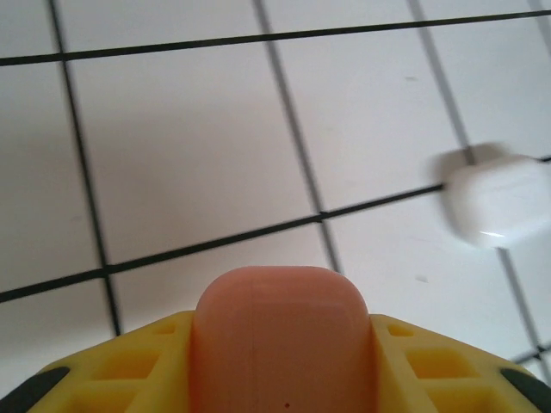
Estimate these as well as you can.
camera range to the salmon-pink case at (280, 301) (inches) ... 3.1
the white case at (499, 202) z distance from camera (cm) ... 17.0
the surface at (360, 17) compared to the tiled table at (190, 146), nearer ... tiled table at (190, 146)
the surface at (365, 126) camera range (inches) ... 7.2
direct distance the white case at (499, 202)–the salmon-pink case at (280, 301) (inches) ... 5.8
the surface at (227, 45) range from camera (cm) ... 17.4
